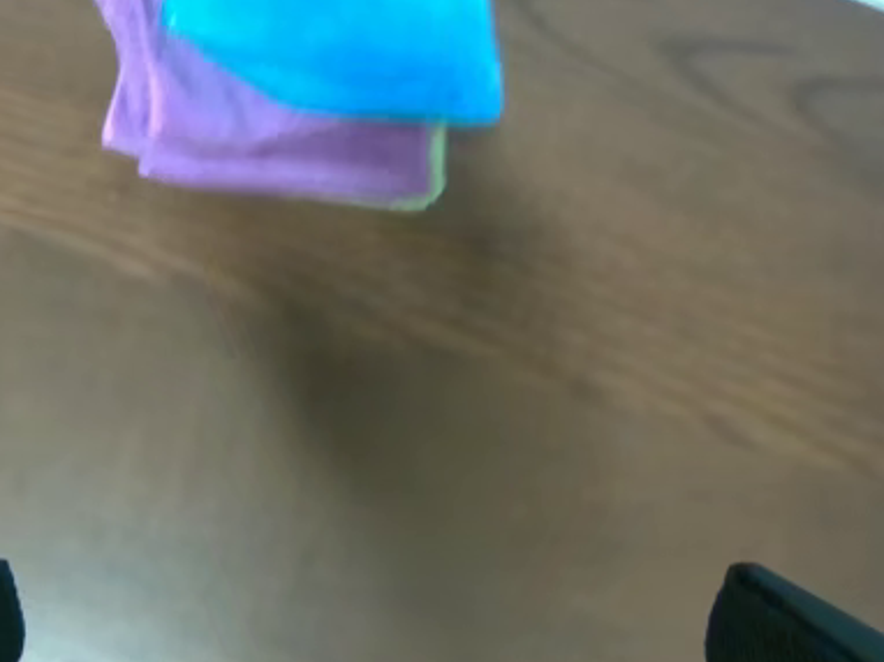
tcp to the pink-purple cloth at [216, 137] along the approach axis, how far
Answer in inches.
Around 10.6 in forward.

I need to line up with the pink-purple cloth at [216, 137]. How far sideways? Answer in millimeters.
My estimate is 63 mm left.

